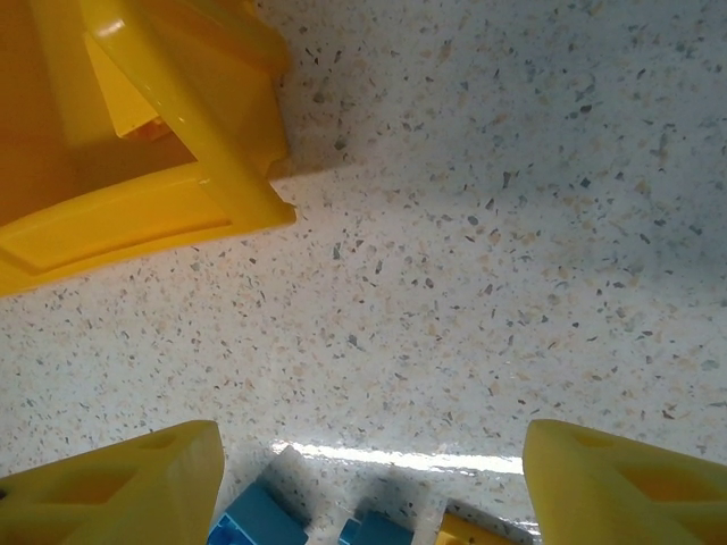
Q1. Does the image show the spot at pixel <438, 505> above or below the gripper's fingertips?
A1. Below

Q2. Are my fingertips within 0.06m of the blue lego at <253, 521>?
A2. No

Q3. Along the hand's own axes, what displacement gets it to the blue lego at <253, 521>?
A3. Left by 0.043m, down by 0.084m, forward by 0.040m

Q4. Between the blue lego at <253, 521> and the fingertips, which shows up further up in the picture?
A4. The fingertips

